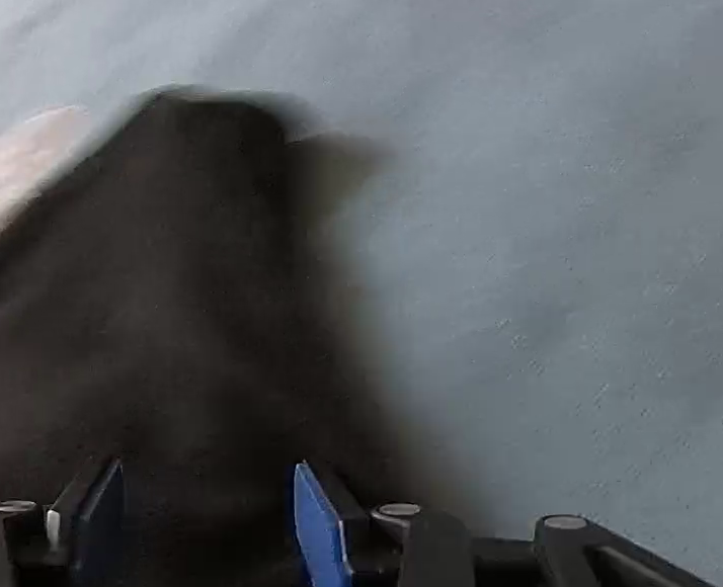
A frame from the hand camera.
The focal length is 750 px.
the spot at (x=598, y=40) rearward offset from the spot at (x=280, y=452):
4.2 centimeters
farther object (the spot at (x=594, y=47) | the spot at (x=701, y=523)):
The spot at (x=594, y=47)
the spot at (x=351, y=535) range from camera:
9.4 centimeters
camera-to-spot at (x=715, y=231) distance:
14.3 centimeters
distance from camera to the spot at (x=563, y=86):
17.8 centimeters
